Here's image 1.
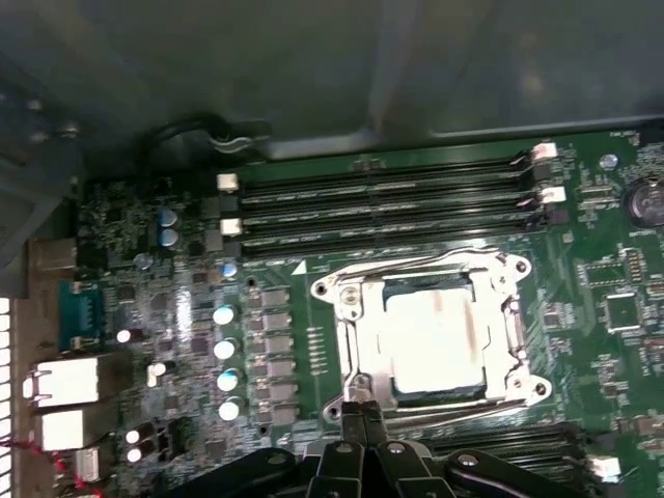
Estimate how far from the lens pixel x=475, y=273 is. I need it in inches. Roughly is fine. Approx. 7 in
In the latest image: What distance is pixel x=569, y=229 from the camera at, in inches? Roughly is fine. Approx. 8 in
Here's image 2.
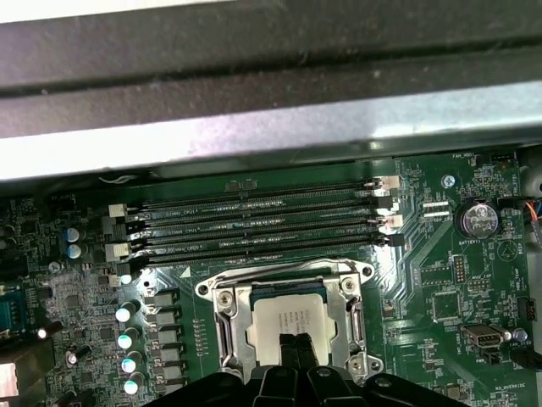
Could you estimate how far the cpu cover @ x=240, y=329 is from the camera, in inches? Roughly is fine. Approx. 7 in
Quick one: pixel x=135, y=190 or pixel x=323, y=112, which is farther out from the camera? Pixel x=135, y=190
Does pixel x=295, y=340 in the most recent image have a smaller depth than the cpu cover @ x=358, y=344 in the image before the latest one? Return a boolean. True
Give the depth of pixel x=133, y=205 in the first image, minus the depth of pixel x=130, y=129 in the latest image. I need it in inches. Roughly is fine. 6 in
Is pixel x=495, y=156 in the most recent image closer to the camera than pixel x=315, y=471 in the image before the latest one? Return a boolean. False
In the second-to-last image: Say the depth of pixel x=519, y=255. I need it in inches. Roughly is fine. Approx. 8 in
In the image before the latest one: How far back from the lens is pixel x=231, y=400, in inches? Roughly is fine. Approx. 7 in
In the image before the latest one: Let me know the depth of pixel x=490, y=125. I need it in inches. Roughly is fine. Approx. 7 in
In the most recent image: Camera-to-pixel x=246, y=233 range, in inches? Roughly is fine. Approx. 7 in
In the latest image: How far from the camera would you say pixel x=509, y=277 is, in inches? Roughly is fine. Approx. 8 in
